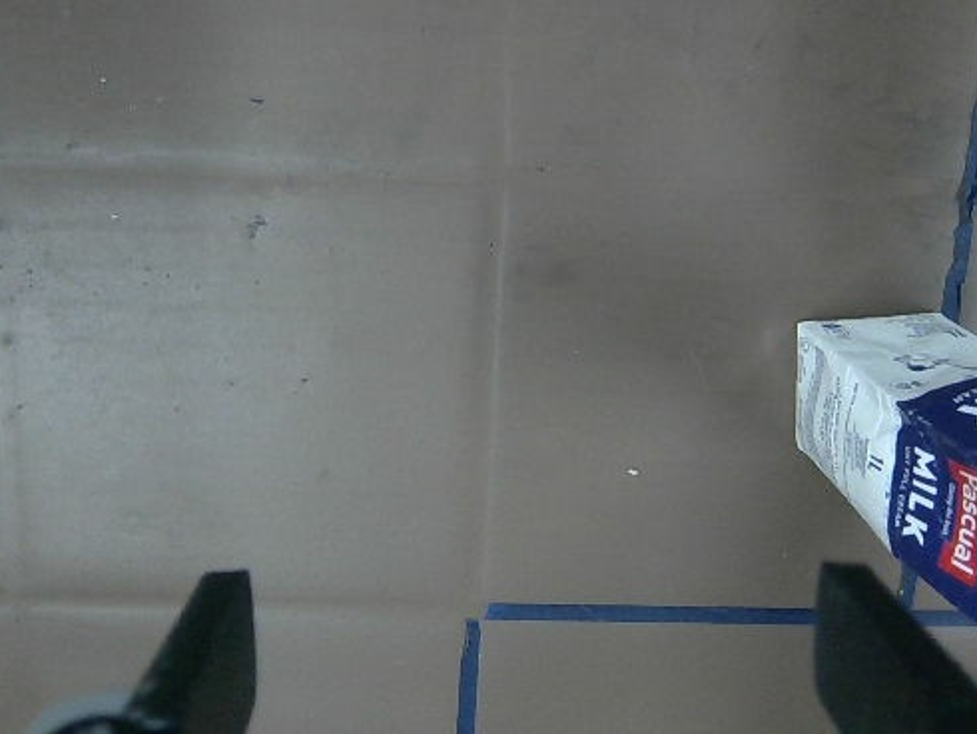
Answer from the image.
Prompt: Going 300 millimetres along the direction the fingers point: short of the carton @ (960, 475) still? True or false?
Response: False

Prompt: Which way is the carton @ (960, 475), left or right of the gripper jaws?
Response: Going by the photo, right.

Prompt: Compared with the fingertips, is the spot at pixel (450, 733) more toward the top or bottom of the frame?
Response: The spot at pixel (450, 733) is closer to the bottom edge than the fingertips.

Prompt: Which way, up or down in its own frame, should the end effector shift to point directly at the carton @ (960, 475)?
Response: Go down.

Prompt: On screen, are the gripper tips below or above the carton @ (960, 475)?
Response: In the photo, the gripper tips are below the carton @ (960, 475).

